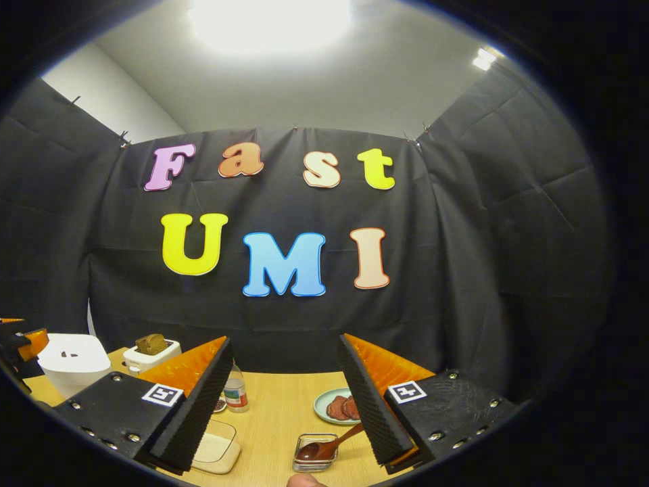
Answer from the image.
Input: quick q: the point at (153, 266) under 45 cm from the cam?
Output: No
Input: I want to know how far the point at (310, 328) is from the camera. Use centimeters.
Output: Around 83.7 cm
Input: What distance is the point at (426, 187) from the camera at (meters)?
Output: Around 1.055 m
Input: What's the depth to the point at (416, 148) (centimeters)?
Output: Around 117.9 cm
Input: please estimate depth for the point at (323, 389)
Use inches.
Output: Around 21.8 in
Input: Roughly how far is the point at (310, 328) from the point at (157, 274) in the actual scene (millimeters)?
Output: Around 746 mm
